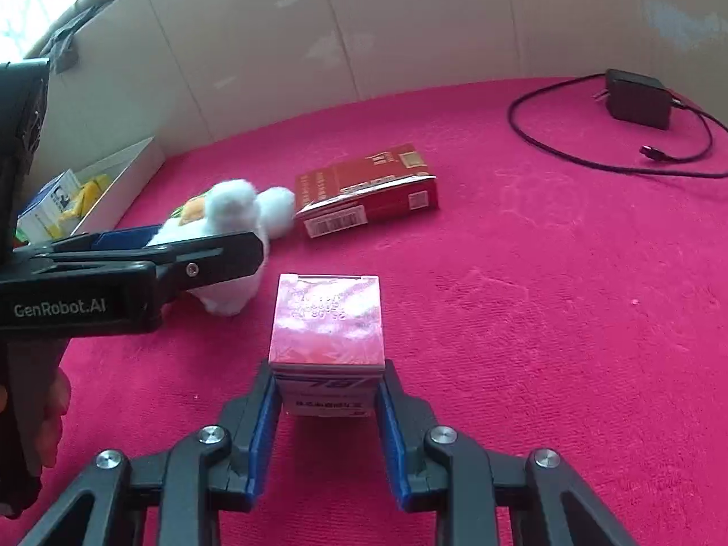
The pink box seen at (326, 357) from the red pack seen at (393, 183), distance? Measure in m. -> 0.127
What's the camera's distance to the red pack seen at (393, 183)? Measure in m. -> 0.192
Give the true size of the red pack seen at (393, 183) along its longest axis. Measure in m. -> 0.081
